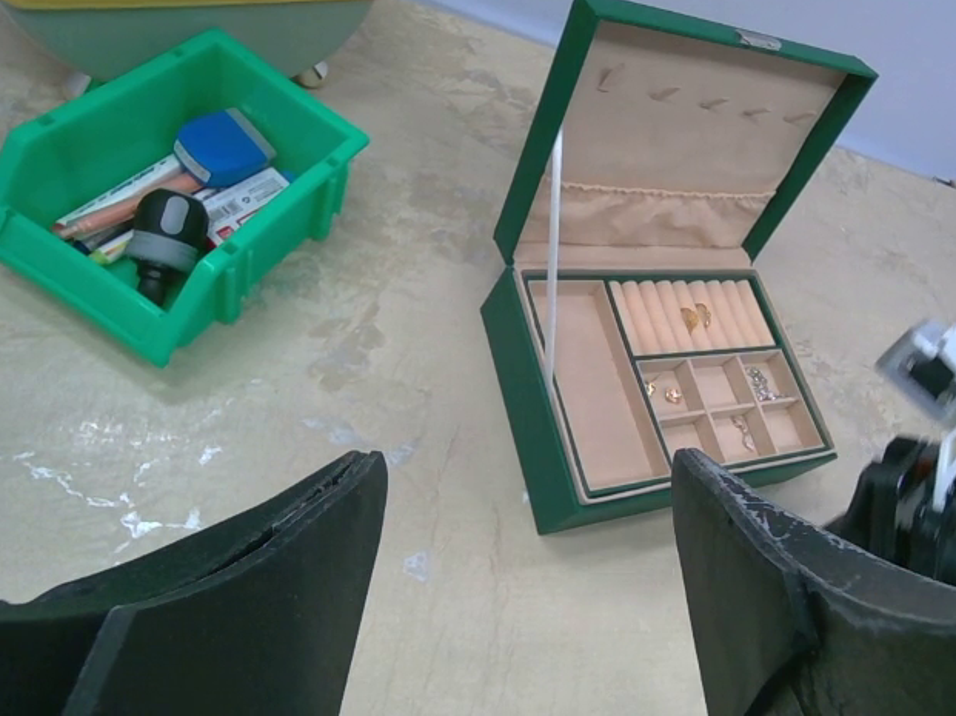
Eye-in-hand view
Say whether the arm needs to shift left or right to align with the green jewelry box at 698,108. Easy: right.
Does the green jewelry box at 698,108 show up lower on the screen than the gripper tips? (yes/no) No.
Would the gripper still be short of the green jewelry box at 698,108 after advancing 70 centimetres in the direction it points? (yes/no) No
